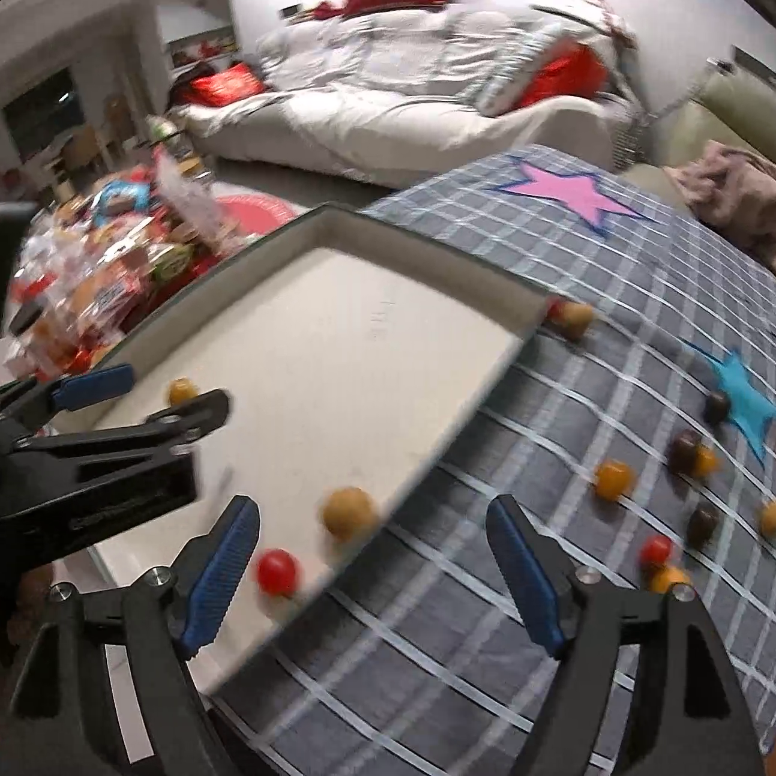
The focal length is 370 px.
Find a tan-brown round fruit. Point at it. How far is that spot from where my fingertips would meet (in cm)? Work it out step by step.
Where the fingertips would meet: pixel (374, 508), depth ~ 12.9 cm
Tan-brown round fruit: pixel (348, 514), depth ~ 15.5 cm
Forward = object depth - fingertip depth = 15.5 - 12.9 = 2.6 cm
Right of the fingertips ~ -1.1 cm
Down from the fingertips ~ 1.0 cm
Total distance = sqrt(forward**2 + right**2 + down**2) = sqrt(2.6**2 + (-1.1)**2 + 1.0**2) = 3.0 cm
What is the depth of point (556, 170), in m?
0.414
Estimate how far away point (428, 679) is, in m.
0.131
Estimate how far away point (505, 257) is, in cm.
28.7
